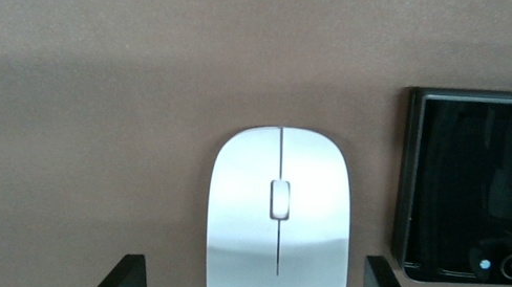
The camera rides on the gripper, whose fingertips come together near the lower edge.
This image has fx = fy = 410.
Q: Which way and how far, horizontally and vertically, to line the fingers up with the white mouse seen at (278, 260)?
A: I'd say 1.0 centimetres right and 1.1 centimetres up.
